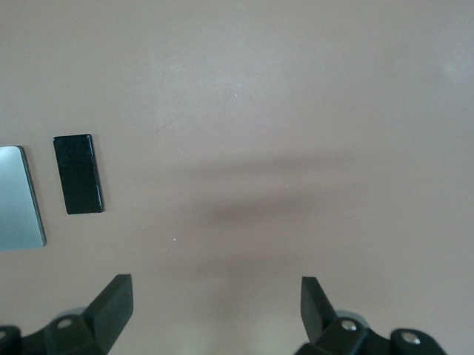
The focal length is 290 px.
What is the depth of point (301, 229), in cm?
59.0
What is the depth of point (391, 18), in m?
0.508
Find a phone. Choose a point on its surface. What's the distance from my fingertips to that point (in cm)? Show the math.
Where the fingertips would meet: at (220, 282), depth ~ 16.4 cm
Phone: at (75, 149), depth ~ 54.6 cm
Ahead = object depth - fingertip depth = 54.6 - 16.4 = 38.2 cm
Right of the fingertips ~ -30.3 cm
Down from the fingertips ~ -11.5 cm
Total distance = sqrt(ahead**2 + right**2 + down**2) = sqrt(38.2**2 + (-30.3)**2 + (-11.5)**2) = 50.1 cm
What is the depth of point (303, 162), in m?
0.562
